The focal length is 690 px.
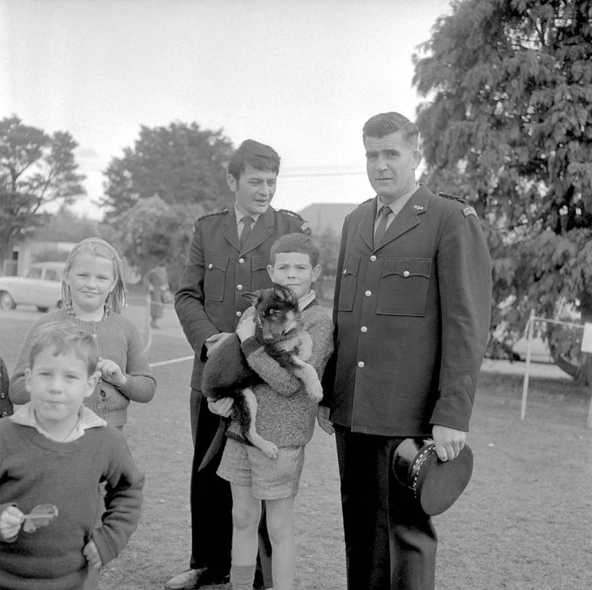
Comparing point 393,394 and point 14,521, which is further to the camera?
point 393,394

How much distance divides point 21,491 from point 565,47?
37.6 feet

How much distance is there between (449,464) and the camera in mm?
2730

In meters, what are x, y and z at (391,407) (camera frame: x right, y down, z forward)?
(0.39, 0.46, 2.84)

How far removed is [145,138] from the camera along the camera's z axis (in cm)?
5422

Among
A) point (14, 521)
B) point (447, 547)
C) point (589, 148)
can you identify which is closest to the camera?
point (14, 521)

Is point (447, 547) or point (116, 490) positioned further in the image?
point (447, 547)

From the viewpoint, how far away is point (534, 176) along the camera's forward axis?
38.6 ft

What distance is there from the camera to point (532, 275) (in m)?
11.4

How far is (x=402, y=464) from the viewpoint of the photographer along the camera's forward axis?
2713 mm

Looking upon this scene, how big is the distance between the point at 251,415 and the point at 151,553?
168 cm

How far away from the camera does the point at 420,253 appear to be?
112 inches

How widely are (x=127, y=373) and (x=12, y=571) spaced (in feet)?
3.54

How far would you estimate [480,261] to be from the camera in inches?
110

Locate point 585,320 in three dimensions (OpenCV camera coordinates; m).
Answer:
(4.83, 0.42, 11.53)

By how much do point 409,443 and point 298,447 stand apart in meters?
0.49

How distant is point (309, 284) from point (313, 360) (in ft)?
1.08

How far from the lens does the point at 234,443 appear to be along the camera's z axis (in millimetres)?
3031

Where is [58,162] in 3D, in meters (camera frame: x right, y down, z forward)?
(-8.41, -4.70, 24.48)

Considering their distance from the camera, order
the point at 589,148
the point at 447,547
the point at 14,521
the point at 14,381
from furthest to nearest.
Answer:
the point at 589,148 → the point at 447,547 → the point at 14,381 → the point at 14,521

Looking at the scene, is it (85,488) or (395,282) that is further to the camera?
(395,282)

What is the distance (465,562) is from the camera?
4.16 m

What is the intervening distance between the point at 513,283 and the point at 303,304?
9364 millimetres
